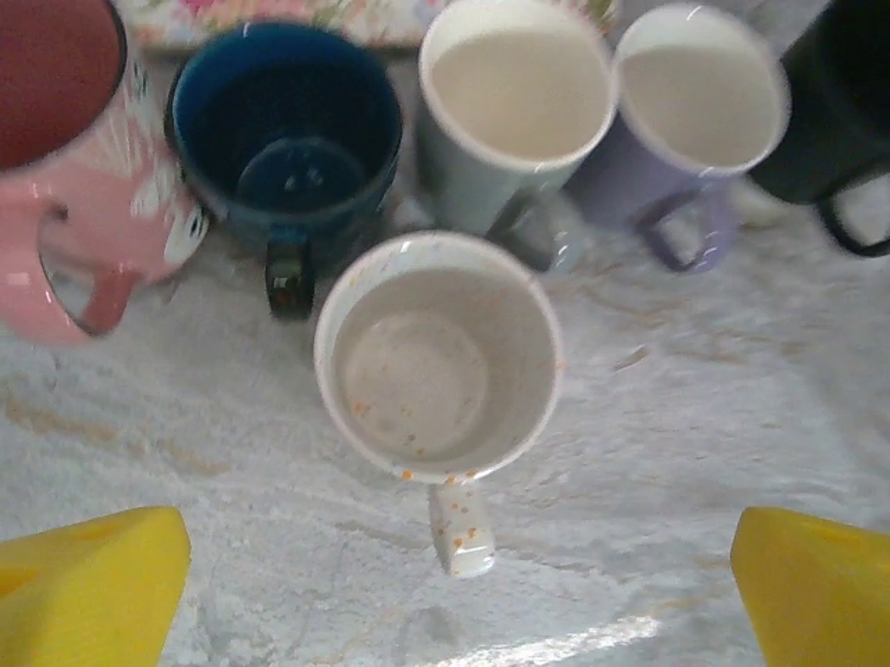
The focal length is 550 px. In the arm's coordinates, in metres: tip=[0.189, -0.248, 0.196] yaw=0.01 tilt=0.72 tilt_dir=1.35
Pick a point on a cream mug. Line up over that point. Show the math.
Cream mug: at (440, 360)
Where the gripper would land: (387, 496)
Gap right in the picture ≈ 0.026 m
Gap up in the picture ≈ 0.070 m
Picture right, in the arm's axes = (cos(yaw), sin(yaw)) = (cos(0.01), sin(0.01)) = (1.000, 0.010)
Picture up, in the arm's axes = (-sin(yaw), cos(yaw)) = (-0.010, 1.000)
Move = gap right * picture right + gap up * picture up = 0.026 * (1.000, 0.010) + 0.070 * (-0.010, 1.000) = (0.025, 0.070) m
Target = tip + move = (0.189, -0.248) + (0.025, 0.070) = (0.214, -0.178) m
Distance to move = sqrt(0.025^2 + 0.070^2) = 0.074 m
Already lined up (within 0.02 m)? 0.074 >= 0.02, so no
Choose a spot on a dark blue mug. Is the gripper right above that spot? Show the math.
Dark blue mug: at (285, 114)
Where the gripper would land: (387, 496)
Gap right in the picture ≈ -0.057 m
Gap up in the picture ≈ 0.182 m
Picture right, in the arm's axes = (cos(yaw), sin(yaw)) = (cos(0.01), sin(0.01)) = (1.000, 0.010)
Picture up, in the arm's axes = (-sin(yaw), cos(yaw)) = (-0.010, 1.000)
Move = gap right * picture right + gap up * picture up = -0.057 * (1.000, 0.010) + 0.182 * (-0.010, 1.000) = (-0.059, 0.181) m
Target = tip + move = (0.189, -0.248) + (-0.059, 0.181) = (0.130, -0.067) m
Distance to move = sqrt((-0.059)^2 + 0.181^2) = 0.190 m
Lined up (within 0.02 m)? 0.190 >= 0.02, so no
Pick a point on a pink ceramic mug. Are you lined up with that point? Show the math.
Pink ceramic mug: at (98, 204)
Where the gripper would land: (387, 496)
Gap right in the picture ≈ -0.110 m
Gap up in the picture ≈ 0.102 m
Picture right, in the arm's axes = (cos(yaw), sin(yaw)) = (cos(0.01), sin(0.01)) = (1.000, 0.010)
Picture up, in the arm's axes = (-sin(yaw), cos(yaw)) = (-0.010, 1.000)
Move = gap right * picture right + gap up * picture up = -0.110 * (1.000, 0.010) + 0.102 * (-0.010, 1.000) = (-0.111, 0.101) m
Target = tip + move = (0.189, -0.248) + (-0.111, 0.101) = (0.078, -0.147) m
Distance to move = sqrt((-0.111)^2 + 0.101^2) = 0.150 m
Lined up (within 0.02 m)? 0.150 >= 0.02, so no
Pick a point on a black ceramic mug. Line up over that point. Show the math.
Black ceramic mug: at (832, 149)
Where the gripper would land: (387, 496)
Gap right in the picture ≈ 0.201 m
Gap up in the picture ≈ 0.160 m
Picture right, in the arm's axes = (cos(yaw), sin(yaw)) = (cos(0.01), sin(0.01)) = (1.000, 0.010)
Picture up, in the arm's axes = (-sin(yaw), cos(yaw)) = (-0.010, 1.000)
Move = gap right * picture right + gap up * picture up = 0.201 * (1.000, 0.010) + 0.160 * (-0.010, 1.000) = (0.199, 0.162) m
Target = tip + move = (0.189, -0.248) + (0.199, 0.162) = (0.388, -0.086) m
Distance to move = sqrt(0.199^2 + 0.162^2) = 0.257 m
Already lined up (within 0.02 m)? 0.257 >= 0.02, so no
